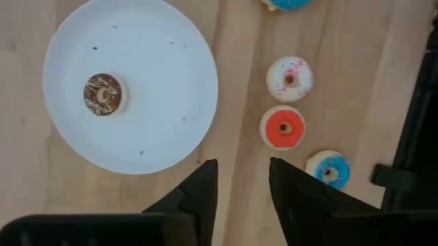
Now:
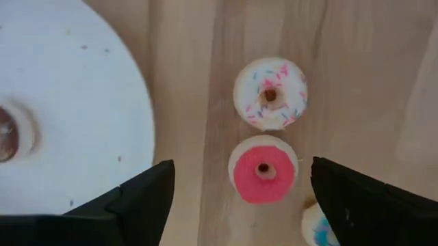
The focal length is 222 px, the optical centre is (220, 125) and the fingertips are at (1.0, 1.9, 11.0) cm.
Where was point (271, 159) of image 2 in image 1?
[289, 119]
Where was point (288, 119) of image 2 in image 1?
[301, 93]
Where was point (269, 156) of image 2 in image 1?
[288, 117]
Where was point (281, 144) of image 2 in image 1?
[296, 111]
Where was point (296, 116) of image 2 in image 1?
[306, 91]
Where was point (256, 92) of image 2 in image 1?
[282, 76]
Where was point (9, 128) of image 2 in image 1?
[117, 91]
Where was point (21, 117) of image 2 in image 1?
[122, 85]
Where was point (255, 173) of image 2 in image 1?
[278, 128]
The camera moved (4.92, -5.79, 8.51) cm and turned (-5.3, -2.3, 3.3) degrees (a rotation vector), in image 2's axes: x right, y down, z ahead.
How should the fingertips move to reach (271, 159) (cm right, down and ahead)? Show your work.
In image 1: (289, 119)
Lens distortion: small
With the camera's turn undone = (289, 119) rotated by (5.3, 2.3, -3.3) degrees = (298, 94)
Parallax in y = 94 - 159 = -65 px
Pixels from centre = 94 - 125 = -31 px
Depth = (focal length * move down - pixels from centre * move ahead) / parallax = (222 * (-5.79) - (-31) * 8.51) / (-65) = (-1285.38 - (-263.81)) / (-65) = -1021.57 / (-65) = 15.7 cm
Right of the camera = (x - centre x) * depth / focal length = (271 - 220) * 15.7 / 222 = 3.6 cm
Down from the camera = (y - centre y) * depth / focal length = (159 - 125) * 15.7 / 222 = 2.4 cm
From the fingertips = (right, down, depth) - fingertips = (3.6, 2.4, 15.7) - (1.0, 1.9, 11.0) = (2.6, 0.5, 4.7) cm
Would the fingertips close on that exact spot? no
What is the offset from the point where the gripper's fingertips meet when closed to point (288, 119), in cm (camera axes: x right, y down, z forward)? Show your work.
In image 1: (301, 93)
Lens distortion: small
With the camera's turn undone = (301, 93) rotated by (5.3, 2.3, -3.3) degrees = (310, 66)
Parallax in y = 66 - 119 = -53 px
Pixels from centre = 66 - 125 = -59 px
Depth = (focal length * move down - pixels from centre * move ahead) / parallax = (222 * (-5.79) - (-59) * 8.51) / (-53) = (-1285.38 - (-502.09)) / (-53) = -783.29 / (-53) = 14.8 cm
Right of the camera = (x - centre x) * depth / focal length = (288 - 220) * 14.8 / 222 = 4.5 cm
Down from the camera = (y - centre y) * depth / focal length = (119 - 125) * 14.8 / 222 = -0.4 cm
From the fingertips = (right, down, depth) - fingertips = (4.5, -0.4, 14.8) - (1.0, 1.9, 11.0) = (3.5, -2.3, 3.8) cm
Would the fingertips close on that exact spot? no
